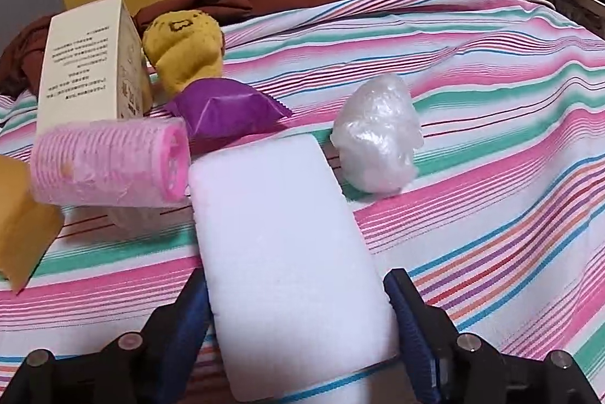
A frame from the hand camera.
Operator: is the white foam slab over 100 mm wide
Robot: No
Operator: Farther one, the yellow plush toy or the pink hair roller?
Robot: The yellow plush toy
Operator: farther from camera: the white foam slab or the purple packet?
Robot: The purple packet
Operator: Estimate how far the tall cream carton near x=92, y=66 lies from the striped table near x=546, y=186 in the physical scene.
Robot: 248 mm
